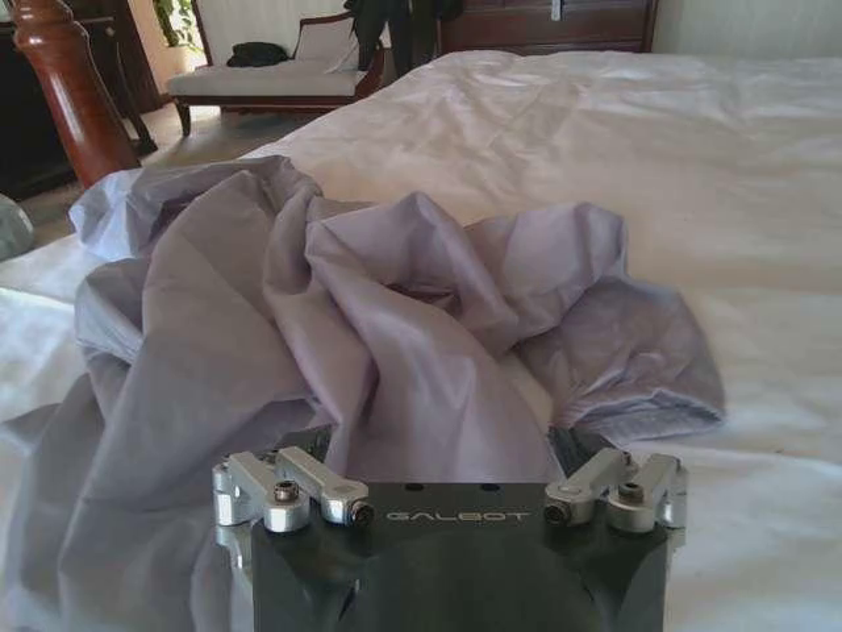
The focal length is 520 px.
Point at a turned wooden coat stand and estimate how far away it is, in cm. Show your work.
Position in the image: (50, 40)
Endpoints: (46, 97), (97, 73)
Span in pixels = √((97 − 46)² + (97 − 73)²) = 56 px
Physical span ≈ 8.2 cm
Distance = focal length × physical span ÷ span in pixels = 520 × 8.2 ÷ 56 = 76.1 cm
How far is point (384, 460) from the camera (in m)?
0.283
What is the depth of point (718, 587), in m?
0.237
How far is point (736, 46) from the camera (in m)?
2.829
